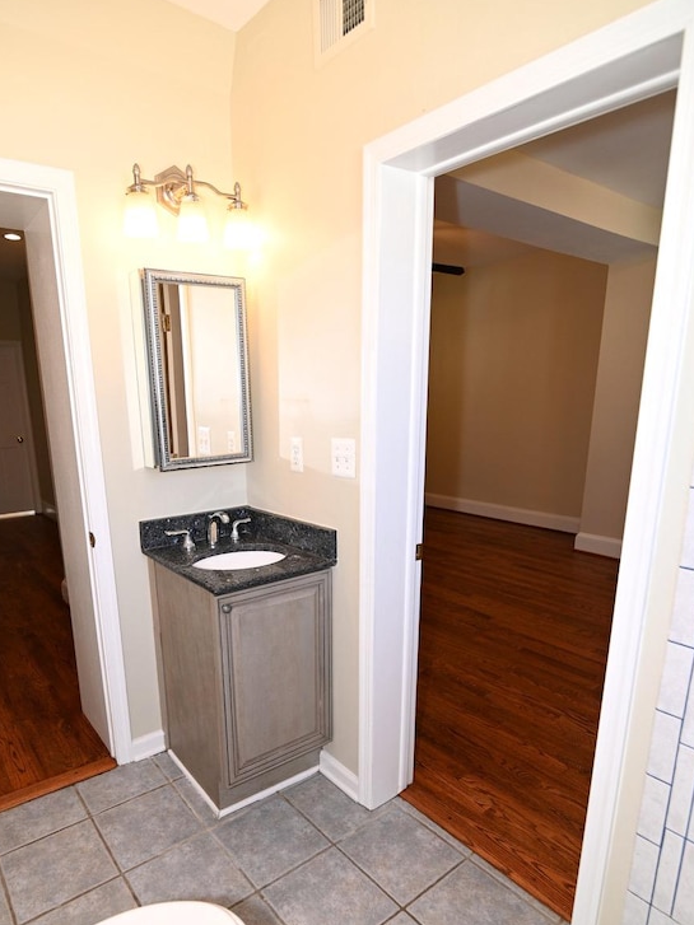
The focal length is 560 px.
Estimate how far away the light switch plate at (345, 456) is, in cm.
184.2
